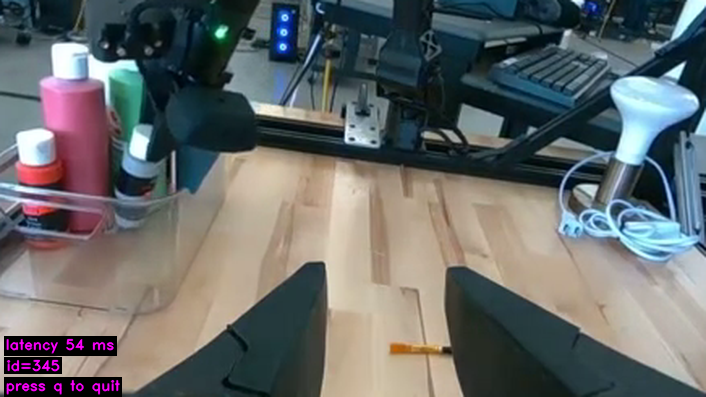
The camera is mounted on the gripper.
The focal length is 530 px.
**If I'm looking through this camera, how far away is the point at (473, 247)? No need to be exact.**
Around 0.57 metres.

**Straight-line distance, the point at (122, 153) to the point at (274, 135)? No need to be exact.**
Around 0.27 metres.

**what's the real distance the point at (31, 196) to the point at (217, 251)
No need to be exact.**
Around 0.18 metres.

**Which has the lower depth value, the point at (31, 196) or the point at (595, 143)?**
The point at (31, 196).

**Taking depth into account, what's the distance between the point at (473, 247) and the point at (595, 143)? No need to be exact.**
Around 0.44 metres.

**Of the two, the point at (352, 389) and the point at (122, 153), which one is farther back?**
The point at (122, 153).

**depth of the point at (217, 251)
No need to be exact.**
Around 0.49 metres.

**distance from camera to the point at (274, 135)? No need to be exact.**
Around 0.73 metres.

